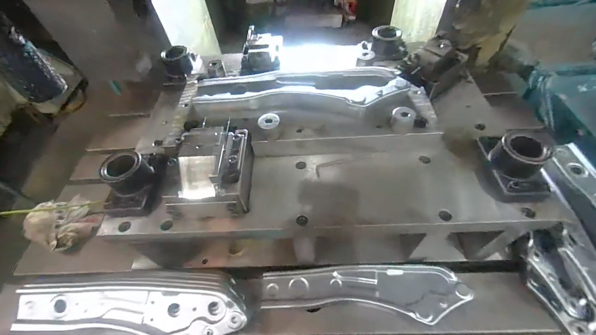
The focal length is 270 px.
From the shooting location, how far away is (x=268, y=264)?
61.5 centimetres

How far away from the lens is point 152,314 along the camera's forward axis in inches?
19.92

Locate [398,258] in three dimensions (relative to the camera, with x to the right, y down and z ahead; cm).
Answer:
(22.5, 20.4, 60.8)

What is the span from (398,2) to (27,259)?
1.603m

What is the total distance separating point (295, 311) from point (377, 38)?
679mm

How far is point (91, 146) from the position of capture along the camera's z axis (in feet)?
2.935

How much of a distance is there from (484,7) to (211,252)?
1107mm

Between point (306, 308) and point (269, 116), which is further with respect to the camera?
point (306, 308)

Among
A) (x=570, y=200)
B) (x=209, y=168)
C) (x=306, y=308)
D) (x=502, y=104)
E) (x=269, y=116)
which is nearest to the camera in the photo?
(x=209, y=168)

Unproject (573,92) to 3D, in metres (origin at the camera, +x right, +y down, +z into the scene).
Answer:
(1.622, -0.442, 1.603)

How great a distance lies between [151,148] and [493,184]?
0.672 meters

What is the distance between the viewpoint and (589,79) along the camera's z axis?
163.5 centimetres

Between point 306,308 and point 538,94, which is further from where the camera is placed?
point 538,94

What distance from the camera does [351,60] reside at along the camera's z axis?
0.781 m

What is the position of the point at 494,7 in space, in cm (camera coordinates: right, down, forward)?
(62.8, -51.1, 86.9)

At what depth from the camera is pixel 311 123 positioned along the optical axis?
54.0cm

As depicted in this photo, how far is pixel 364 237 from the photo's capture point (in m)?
0.609

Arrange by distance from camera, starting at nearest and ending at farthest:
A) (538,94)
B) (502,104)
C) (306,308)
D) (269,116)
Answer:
(269,116), (306,308), (502,104), (538,94)

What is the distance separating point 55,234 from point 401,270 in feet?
2.778

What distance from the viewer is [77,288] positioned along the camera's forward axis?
529 mm

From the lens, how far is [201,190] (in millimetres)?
442

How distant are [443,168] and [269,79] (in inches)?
15.87
